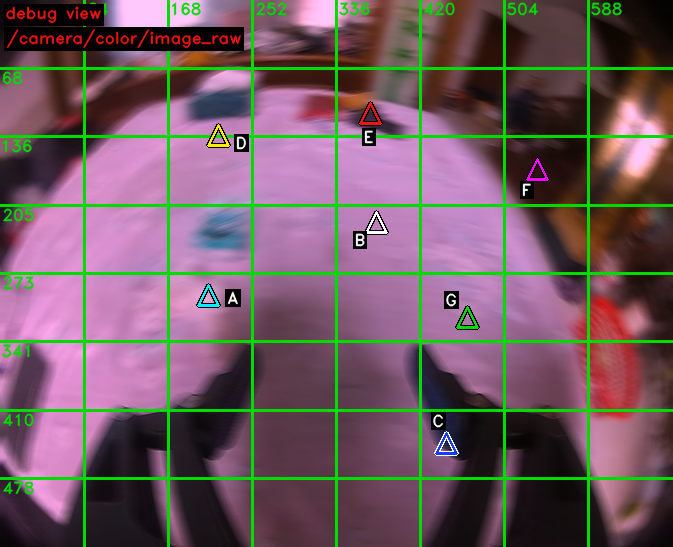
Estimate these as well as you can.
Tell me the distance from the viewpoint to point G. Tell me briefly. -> From the viewpoint of this photo, point G is 23.4 centimetres away.
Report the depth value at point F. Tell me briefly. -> The distance from the camera to point F is 192.7 centimetres.
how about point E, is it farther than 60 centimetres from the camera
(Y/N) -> N.
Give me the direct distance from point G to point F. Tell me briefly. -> The 3D distance between point G and point F comes to 290.3 centimetres.
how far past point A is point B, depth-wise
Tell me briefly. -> From the camera, point B is more distant than point A by 7.6 centimetres.
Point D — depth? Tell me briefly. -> The distance between the lens and point D is 37.5 centimetres.
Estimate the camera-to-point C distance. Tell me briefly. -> In this image, the depth of point C is roughly 6.7 centimetres.
